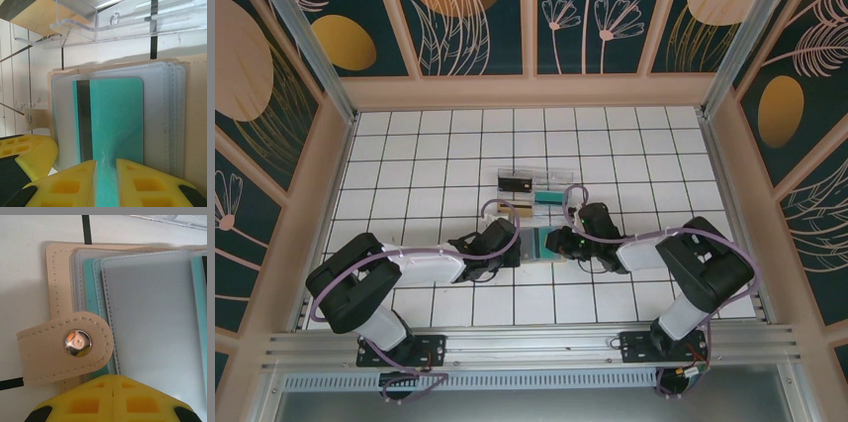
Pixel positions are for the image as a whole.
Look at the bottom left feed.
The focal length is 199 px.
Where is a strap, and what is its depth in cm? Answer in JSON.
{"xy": [64, 351], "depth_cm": 7.0}
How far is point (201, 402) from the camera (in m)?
0.105
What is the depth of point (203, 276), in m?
0.110
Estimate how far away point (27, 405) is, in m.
0.088
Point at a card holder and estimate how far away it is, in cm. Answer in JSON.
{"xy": [58, 286], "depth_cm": 9.6}
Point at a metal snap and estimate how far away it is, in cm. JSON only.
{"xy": [77, 342], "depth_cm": 7.0}
